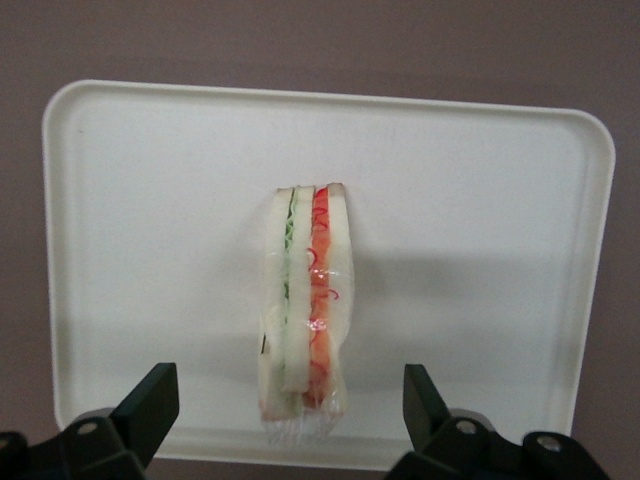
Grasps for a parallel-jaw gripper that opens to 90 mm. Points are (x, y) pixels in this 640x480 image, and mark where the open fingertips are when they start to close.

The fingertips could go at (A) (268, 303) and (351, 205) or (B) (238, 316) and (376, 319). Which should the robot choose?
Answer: B

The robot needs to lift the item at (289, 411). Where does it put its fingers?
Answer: [[247, 304], [369, 308]]

